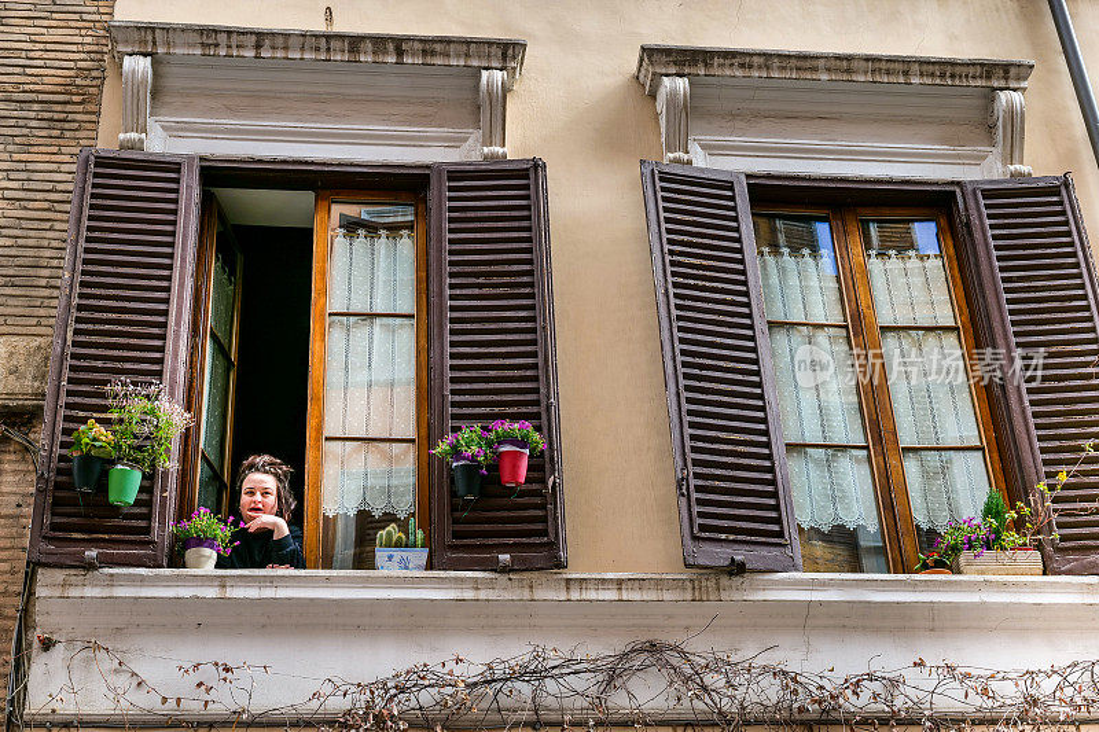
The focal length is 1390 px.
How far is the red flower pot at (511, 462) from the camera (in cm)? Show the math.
Opposite edges: (513, 442), (513, 488)
Real size ≈ 19.6 cm
Apparent size = 488 - 442 = 46 px
Distance = focal length · real size / apparent size = 1390 · 19.6 / 46 = 592.3 cm
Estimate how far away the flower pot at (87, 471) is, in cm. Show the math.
Opposite edges: (89, 454), (89, 492)
Real size ≈ 15.7 cm
Apparent size = 492 - 454 = 38 px
Distance = focal length · real size / apparent size = 1390 · 15.7 / 38 = 574.3 cm
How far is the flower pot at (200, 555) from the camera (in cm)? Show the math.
Opposite edges: (184, 554), (217, 554)
Real size ≈ 14.0 cm
Apparent size = 217 - 184 = 33 px
Distance = focal length · real size / apparent size = 1390 · 14.0 / 33 = 589.7 cm
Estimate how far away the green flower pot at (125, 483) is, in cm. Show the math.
Opposite edges: (124, 465), (124, 508)
Real size ≈ 17.8 cm
Apparent size = 508 - 465 = 43 px
Distance = focal length · real size / apparent size = 1390 · 17.8 / 43 = 575.4 cm
